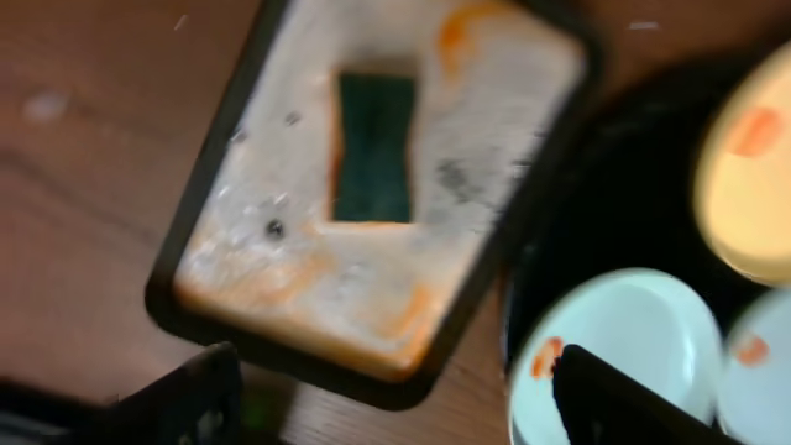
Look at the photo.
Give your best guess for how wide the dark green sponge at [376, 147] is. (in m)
0.039 m or so.

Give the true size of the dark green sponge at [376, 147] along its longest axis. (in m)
Best guess, 0.089 m.

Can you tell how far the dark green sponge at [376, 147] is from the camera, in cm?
The dark green sponge at [376, 147] sits about 24.7 cm away.

